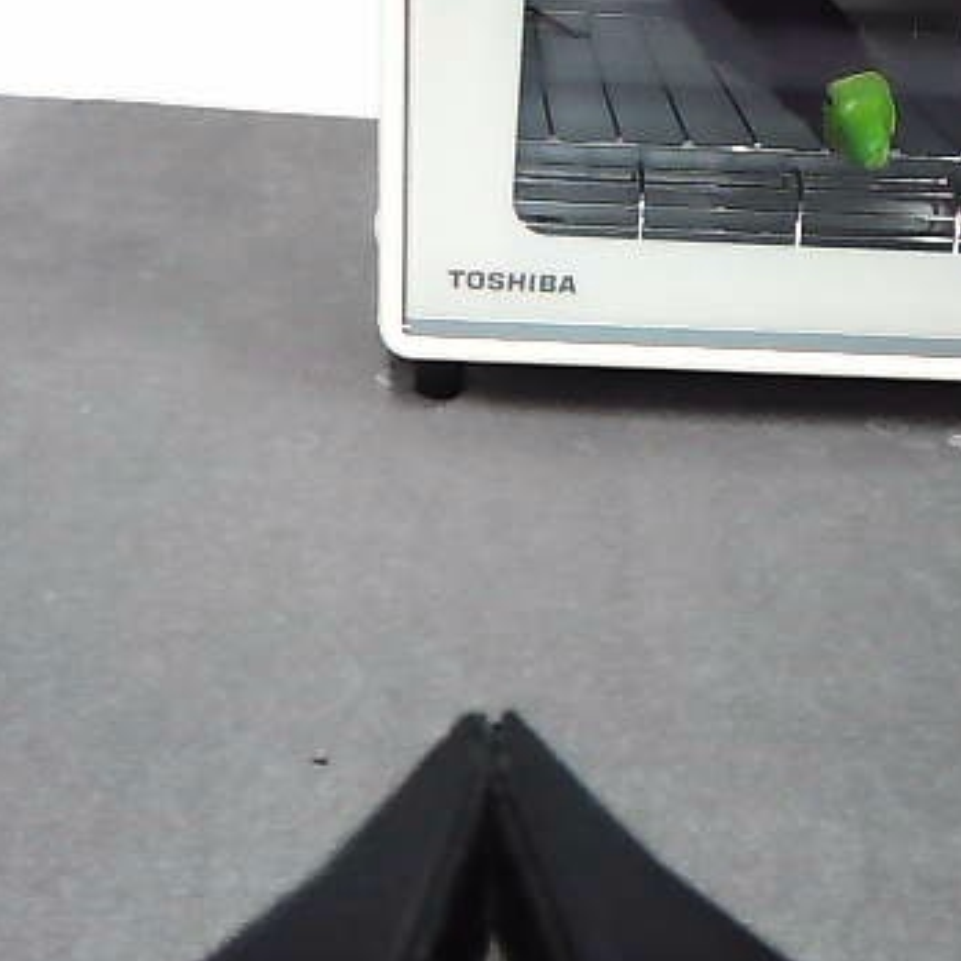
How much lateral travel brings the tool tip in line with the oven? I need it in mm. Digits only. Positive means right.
109
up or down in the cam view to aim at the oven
up
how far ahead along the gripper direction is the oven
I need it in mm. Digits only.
291
